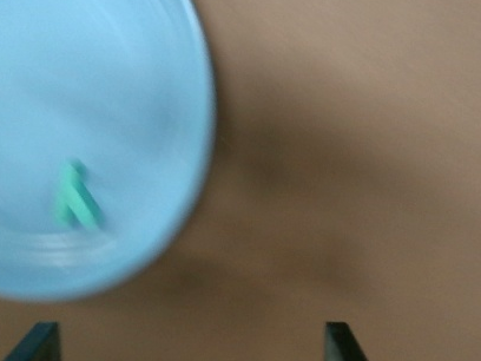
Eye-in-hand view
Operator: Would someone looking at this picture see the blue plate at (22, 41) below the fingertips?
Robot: no
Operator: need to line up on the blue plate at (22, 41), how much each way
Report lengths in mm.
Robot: 82 mm to the left; 112 mm up
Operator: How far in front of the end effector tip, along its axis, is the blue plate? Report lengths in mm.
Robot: 56 mm
